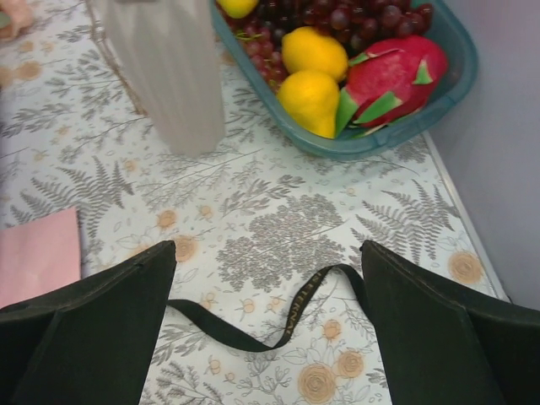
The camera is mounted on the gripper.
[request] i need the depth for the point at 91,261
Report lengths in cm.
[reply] 36.0 cm
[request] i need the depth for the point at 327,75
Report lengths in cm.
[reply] 36.3 cm
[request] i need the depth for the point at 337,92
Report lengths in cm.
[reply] 36.7 cm
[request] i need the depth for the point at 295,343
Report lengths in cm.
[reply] 35.1 cm
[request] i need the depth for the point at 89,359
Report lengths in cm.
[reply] 7.9 cm
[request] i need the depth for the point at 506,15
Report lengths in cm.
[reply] 32.5 cm
